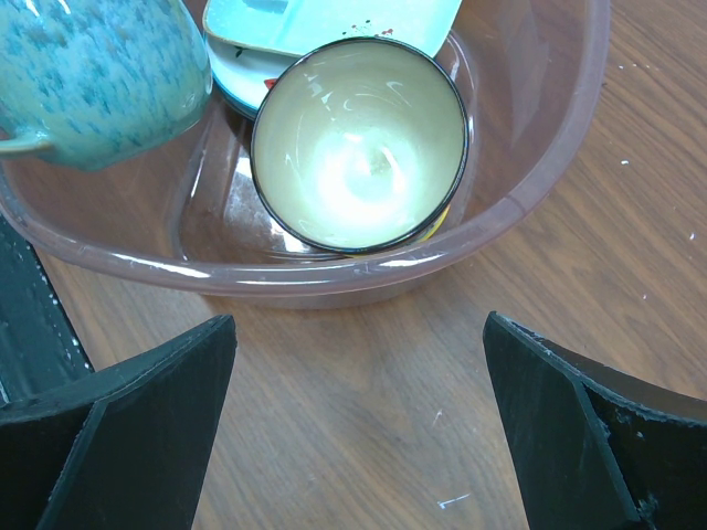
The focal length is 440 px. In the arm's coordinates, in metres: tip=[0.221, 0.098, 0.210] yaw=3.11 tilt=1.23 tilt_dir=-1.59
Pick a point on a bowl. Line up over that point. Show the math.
Bowl: pixel (358, 144)
Where the gripper would land: (365, 383)
Error right in the picture ≈ -0.004 m
Error up in the picture ≈ 0.153 m
Picture right, in the arm's axes = (cos(yaw), sin(yaw)) = (cos(3.11), sin(3.11)) = (-1.000, 0.032)
Picture up, in the arm's axes = (-sin(yaw), cos(yaw)) = (-0.032, -1.000)
Move = error right * picture right + error up * picture up = -0.004 * (-1.000, 0.032) + 0.153 * (-0.032, -1.000) = (-0.001, -0.153) m
Goal = tip + move = (0.221, 0.098) + (-0.001, -0.153) = (0.220, -0.055) m
Distance to move = sqrt((-0.001)^2 + (-0.153)^2) = 0.153 m
Lined up before moving (within 0.02 m)? 0.153 >= 0.02, so no
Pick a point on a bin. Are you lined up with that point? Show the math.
Bin: pixel (331, 285)
Where the gripper would land: (365, 383)
Error right in the picture ≈ -0.014 m
Error up in the picture ≈ 0.028 m
Picture right, in the arm's axes = (cos(yaw), sin(yaw)) = (cos(3.11), sin(3.11)) = (-1.000, 0.032)
Picture up, in the arm's axes = (-sin(yaw), cos(yaw)) = (-0.032, -1.000)
Move = error right * picture right + error up * picture up = -0.014 * (-1.000, 0.032) + 0.028 * (-0.032, -1.000) = (0.013, -0.028) m
Goal = tip + move = (0.221, 0.098) + (0.013, -0.028) = (0.234, 0.070) m
Distance to move = sqrt(0.013^2 + (-0.028)^2) = 0.031 m
Lined up (within 0.02 m)? 0.031 >= 0.02, so no
